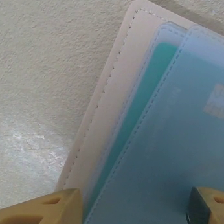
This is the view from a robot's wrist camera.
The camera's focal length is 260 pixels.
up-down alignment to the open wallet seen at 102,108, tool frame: Up 2.8cm
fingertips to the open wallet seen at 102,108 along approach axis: 1.8cm
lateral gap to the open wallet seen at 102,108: Left 1.4cm
